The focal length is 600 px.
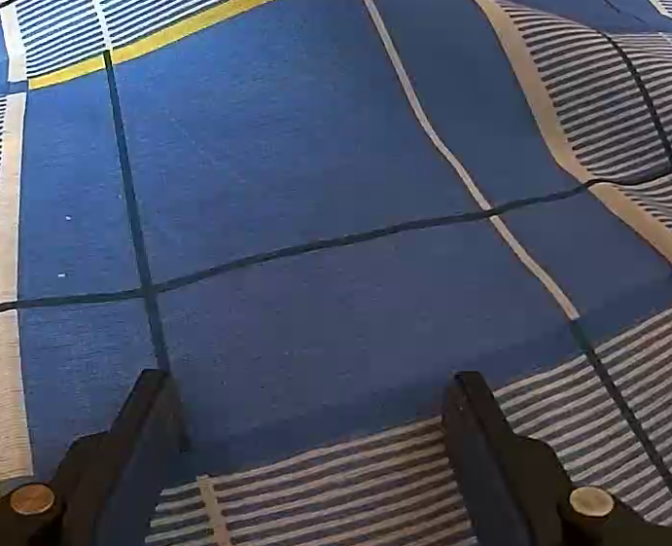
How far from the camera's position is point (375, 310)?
5.64 inches

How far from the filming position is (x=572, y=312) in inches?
5.73

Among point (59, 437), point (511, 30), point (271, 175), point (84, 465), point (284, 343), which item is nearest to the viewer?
point (84, 465)

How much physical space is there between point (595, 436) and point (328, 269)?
7.7cm

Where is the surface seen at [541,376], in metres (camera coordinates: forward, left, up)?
(0.134, -0.048, -0.025)

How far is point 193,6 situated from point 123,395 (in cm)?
15.0

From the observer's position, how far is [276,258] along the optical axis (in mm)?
152

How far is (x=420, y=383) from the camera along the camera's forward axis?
0.429 feet

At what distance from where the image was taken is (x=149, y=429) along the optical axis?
0.317 ft

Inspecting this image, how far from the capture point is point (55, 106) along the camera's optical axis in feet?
0.616

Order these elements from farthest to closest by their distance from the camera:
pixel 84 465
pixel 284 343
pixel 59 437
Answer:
pixel 284 343
pixel 59 437
pixel 84 465

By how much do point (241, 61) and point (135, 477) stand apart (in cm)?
15.1

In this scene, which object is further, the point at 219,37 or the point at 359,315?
the point at 219,37

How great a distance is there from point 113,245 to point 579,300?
12.3 cm

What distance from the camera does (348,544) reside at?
10.6 centimetres

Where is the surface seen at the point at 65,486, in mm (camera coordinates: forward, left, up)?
(77, 39, -32)

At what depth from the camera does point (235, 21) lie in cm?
19.9

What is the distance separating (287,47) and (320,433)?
0.134 m

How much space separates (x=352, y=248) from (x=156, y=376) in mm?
65

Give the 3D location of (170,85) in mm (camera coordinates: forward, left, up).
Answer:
(195, 57, 65)

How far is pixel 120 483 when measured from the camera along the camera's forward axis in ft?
0.262

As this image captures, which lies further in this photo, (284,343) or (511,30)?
(511,30)

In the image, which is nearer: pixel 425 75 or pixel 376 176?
pixel 376 176
